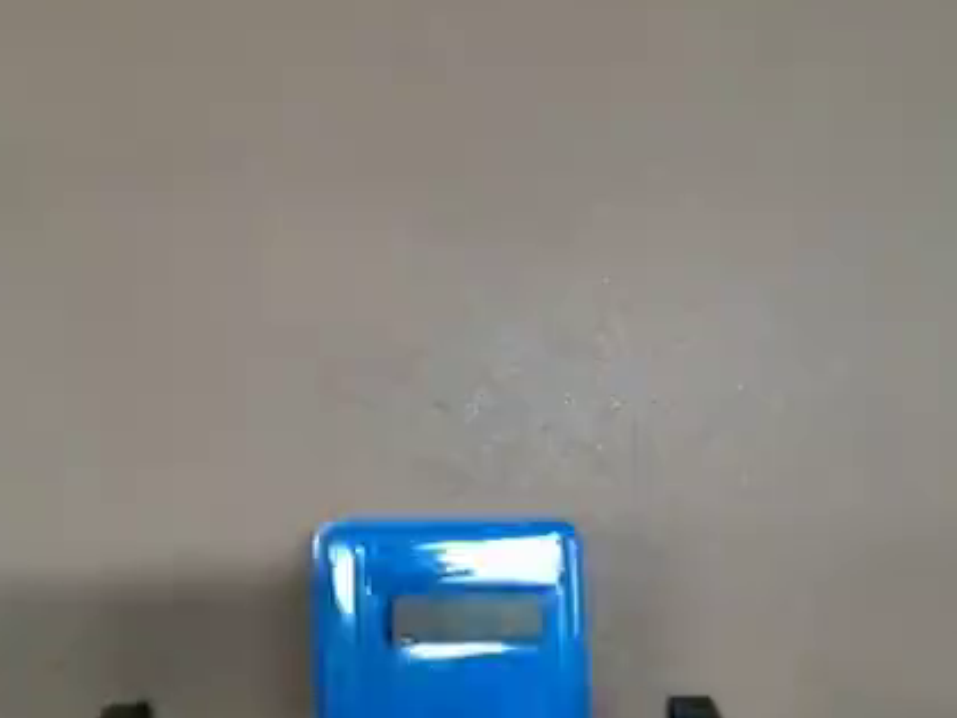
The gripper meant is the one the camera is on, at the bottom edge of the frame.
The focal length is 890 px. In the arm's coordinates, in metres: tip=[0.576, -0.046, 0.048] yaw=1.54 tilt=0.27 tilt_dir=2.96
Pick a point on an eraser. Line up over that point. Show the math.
Eraser: pixel (454, 712)
Spot straight below the gripper: (419, 701)
Error right in the picture ≈ 0.006 m
Error up in the picture ≈ -0.002 m
Picture right, in the arm's axes = (cos(yaw), sin(yaw)) = (cos(1.54), sin(1.54)) = (0.031, 1.000)
Picture up, in the arm's axes = (-sin(yaw), cos(yaw)) = (-1.000, 0.031)
Move = error right × picture right + error up × picture up = 0.006 × (0.031, 1.000) + (-0.002) × (-1.000, 0.031) = (0.002, 0.006) m
New position = tip + move = (0.576, -0.046) + (0.002, 0.006) = (0.578, -0.040) m
Distance to move = √(0.002² + 0.006²) = 0.006 m
Already lined up (within 0.02 m)? 0.006 < 0.02, so yes
